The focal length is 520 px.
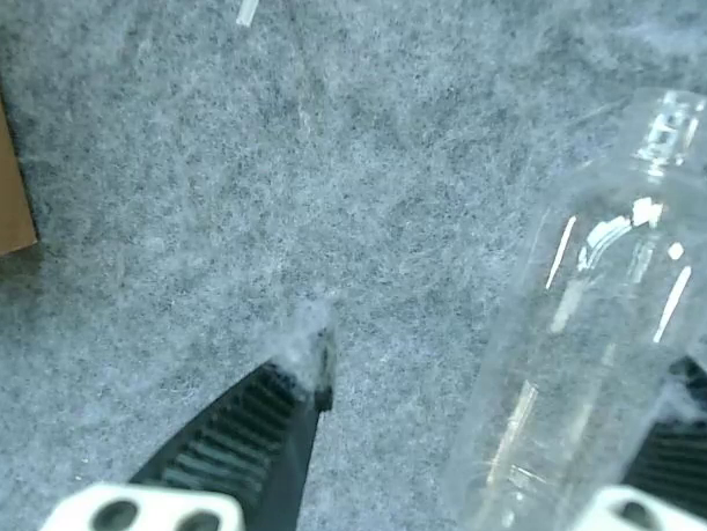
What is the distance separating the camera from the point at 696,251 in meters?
0.14

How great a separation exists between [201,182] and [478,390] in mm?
100

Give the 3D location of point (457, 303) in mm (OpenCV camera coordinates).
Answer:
(29, 11, 148)

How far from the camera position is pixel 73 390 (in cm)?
17.4

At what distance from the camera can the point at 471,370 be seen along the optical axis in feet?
0.50

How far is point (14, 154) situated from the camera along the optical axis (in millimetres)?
151

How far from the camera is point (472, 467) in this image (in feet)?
0.53

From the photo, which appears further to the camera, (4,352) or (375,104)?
(4,352)

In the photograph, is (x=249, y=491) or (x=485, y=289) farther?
(x=485, y=289)

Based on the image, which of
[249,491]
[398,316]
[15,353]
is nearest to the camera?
[249,491]

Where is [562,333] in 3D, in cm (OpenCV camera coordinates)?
(5.8, 1.9, 14.6)

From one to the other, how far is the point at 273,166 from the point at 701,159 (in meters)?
0.11

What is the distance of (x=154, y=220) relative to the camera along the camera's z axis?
0.15 metres

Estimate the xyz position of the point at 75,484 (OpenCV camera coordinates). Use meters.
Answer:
(-0.099, 0.078, 0.185)

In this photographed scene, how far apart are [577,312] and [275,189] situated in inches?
3.55

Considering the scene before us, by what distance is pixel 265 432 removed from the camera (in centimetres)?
9.3

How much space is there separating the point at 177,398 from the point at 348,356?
0.06 m

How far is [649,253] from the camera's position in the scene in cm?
13.7

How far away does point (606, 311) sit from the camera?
0.14 meters

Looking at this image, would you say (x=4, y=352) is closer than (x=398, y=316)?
No

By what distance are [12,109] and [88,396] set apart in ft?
0.30

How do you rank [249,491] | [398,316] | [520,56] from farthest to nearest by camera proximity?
[398,316]
[520,56]
[249,491]
